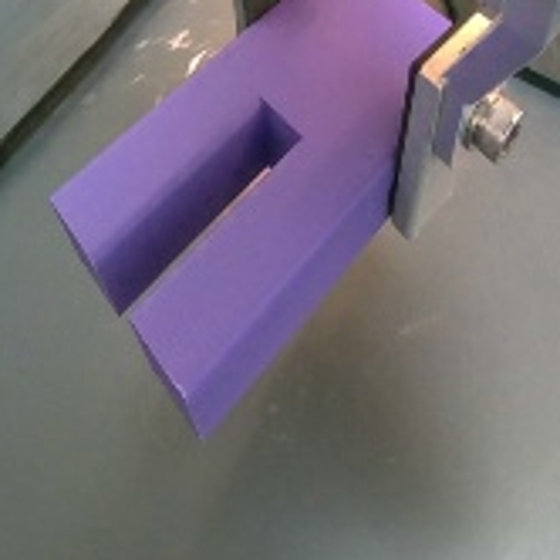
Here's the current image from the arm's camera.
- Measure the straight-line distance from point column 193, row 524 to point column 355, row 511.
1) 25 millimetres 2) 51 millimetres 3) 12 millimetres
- 2)
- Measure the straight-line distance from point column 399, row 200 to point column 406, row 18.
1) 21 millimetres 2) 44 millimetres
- 2)
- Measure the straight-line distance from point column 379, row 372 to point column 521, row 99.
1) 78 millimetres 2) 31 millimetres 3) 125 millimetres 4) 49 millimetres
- 3)
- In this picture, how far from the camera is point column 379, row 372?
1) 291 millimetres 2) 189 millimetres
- 2)
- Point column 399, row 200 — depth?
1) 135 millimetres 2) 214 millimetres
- 1)
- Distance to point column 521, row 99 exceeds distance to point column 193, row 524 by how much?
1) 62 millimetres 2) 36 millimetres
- 1)
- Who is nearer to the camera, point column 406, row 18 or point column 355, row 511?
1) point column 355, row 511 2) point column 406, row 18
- 2)
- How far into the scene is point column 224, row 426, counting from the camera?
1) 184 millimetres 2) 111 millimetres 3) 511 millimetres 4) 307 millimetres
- 1)
